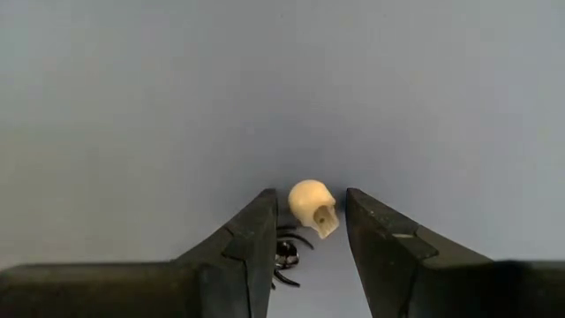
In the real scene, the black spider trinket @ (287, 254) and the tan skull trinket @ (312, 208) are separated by 1.1 in, point to point.
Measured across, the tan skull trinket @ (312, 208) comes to 0.8 in.
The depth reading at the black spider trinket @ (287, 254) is 4.6 in.
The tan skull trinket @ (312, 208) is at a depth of 4.0 in.
